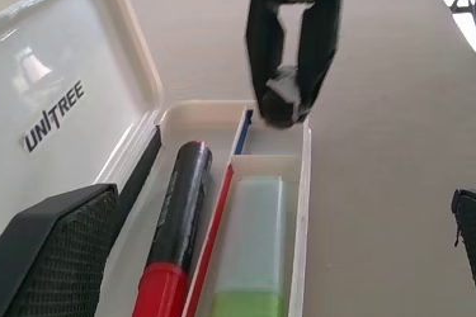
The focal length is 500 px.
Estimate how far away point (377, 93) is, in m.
0.32
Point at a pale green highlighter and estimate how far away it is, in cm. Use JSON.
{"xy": [250, 292], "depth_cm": 17.9}
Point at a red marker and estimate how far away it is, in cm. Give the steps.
Position in the image: (174, 241)
Edge pixels: (153, 243), (193, 253)
Apparent size = √((193 - 153)² + (253 - 243)²) = 41 px
Real size ≈ 1.6 cm
Distance = focal length × real size / apparent size = 500 × 1.6 / 41 = 19.5 cm
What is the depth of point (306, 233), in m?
0.21
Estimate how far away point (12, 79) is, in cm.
18.1
